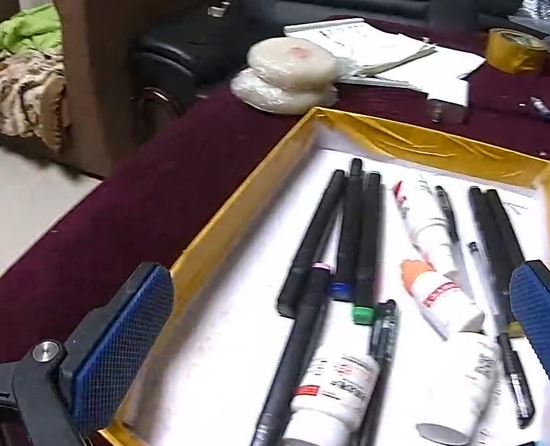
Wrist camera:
Input: How far back from the lens is pixel x=533, y=153? A rough figure will do.
Output: 0.36 meters
Input: How far back from the lens is pixel x=131, y=357? A rough figure will do.
Output: 0.10 meters
Input: How far back from the lens is pixel x=436, y=189? A rough figure will do.
Output: 0.31 meters
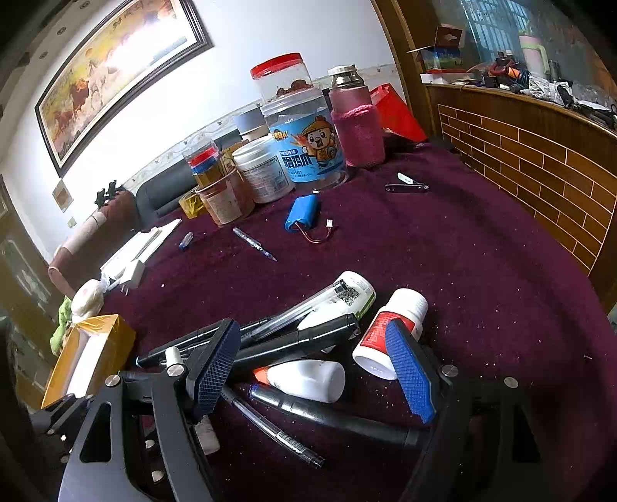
Input: How far back from the lens is pixel x=440, y=284? A rough figure will do.
Output: 0.17 meters
Input: How far back from the lens is pixel x=454, y=379? A rough figure will do.
Output: 0.07 meters
Input: How far back from the lens is pixel x=285, y=230? A rough figure will do.
Output: 0.31 meters
